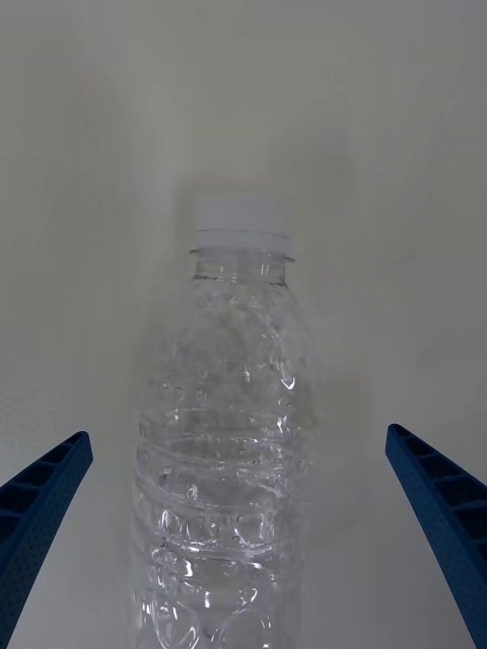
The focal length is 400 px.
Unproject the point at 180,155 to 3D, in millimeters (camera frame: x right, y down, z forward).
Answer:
(-24, -67, 156)

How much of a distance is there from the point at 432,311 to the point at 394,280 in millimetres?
21

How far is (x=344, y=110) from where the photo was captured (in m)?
0.16

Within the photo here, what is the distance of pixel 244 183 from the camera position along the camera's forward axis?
158mm

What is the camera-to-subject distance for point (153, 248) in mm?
157

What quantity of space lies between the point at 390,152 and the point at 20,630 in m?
0.25

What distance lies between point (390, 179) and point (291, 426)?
0.11 meters

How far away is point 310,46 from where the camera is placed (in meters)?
0.16

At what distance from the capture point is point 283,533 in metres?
0.16

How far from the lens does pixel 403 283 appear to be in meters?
0.16

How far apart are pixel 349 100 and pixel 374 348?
0.10 meters

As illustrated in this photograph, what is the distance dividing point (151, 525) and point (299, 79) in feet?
0.62

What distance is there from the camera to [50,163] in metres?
0.15

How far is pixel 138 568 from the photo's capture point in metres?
0.16

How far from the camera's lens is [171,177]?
0.513ft

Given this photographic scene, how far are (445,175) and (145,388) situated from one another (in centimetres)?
15.0

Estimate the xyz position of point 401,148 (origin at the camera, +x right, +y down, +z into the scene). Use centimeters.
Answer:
(6.5, -7.3, 16.1)

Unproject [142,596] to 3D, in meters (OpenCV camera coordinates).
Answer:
(-0.041, 0.112, 0.163)
